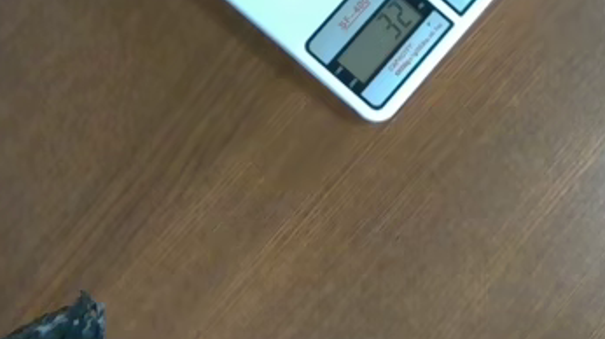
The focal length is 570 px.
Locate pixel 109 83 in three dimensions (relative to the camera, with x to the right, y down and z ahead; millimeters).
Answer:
(-112, -51, 349)

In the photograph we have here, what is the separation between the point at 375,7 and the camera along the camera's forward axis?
0.313 meters

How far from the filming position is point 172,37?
347 mm

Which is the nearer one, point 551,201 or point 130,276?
point 551,201

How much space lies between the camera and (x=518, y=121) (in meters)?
0.317

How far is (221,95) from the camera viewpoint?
0.340m

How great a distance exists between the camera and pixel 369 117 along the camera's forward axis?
313 millimetres

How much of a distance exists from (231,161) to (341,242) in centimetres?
7.8

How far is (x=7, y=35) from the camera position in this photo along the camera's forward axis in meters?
0.359

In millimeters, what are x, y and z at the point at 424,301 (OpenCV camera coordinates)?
(68, 74, 315)

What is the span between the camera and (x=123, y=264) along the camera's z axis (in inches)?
13.29

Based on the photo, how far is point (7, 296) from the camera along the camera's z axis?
34.4 centimetres

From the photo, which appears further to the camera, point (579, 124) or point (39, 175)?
point (39, 175)

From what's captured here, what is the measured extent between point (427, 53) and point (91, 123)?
199 mm

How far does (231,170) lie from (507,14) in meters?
0.187

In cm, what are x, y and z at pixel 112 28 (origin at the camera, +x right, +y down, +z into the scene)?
(-11.2, -8.4, 35.2)

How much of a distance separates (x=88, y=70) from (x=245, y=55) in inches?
3.68

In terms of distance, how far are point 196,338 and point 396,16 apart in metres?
0.211

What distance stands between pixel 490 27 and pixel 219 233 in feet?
0.652

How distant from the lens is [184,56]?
1.131ft

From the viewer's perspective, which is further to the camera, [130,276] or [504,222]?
[130,276]
